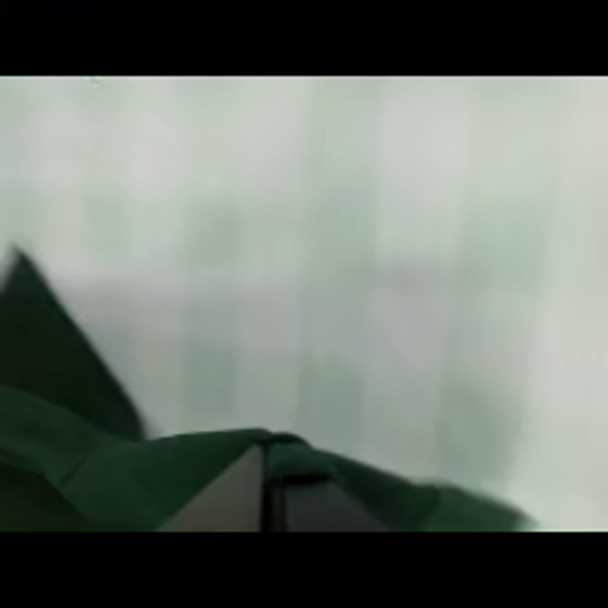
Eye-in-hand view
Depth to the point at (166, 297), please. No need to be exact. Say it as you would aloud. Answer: thirty-nine centimetres
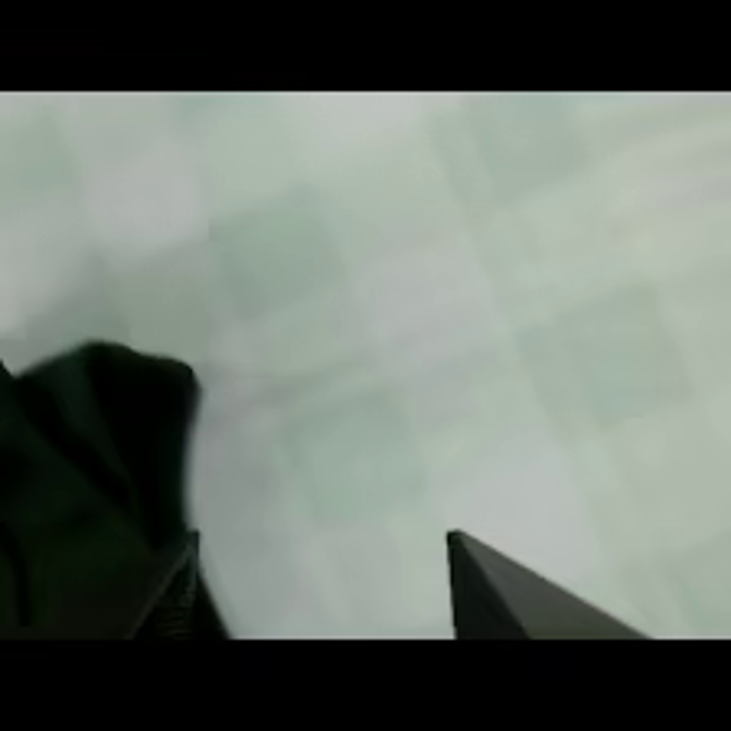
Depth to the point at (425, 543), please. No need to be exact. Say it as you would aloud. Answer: twenty-three centimetres
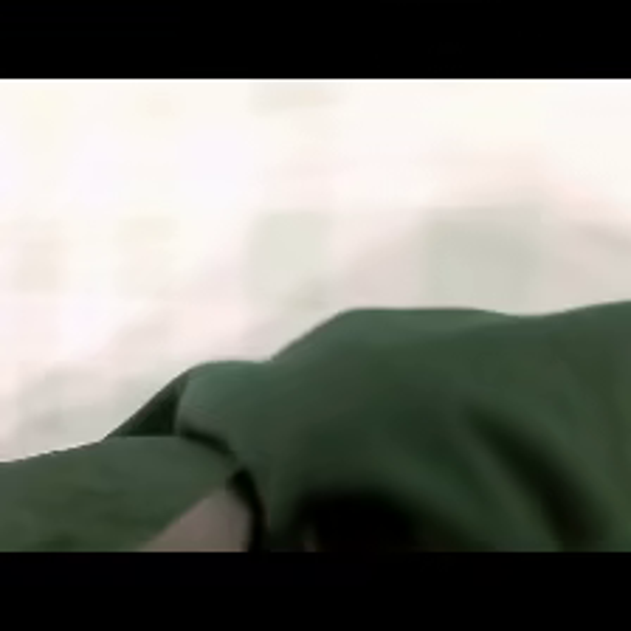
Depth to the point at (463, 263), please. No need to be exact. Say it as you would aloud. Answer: twenty-two centimetres
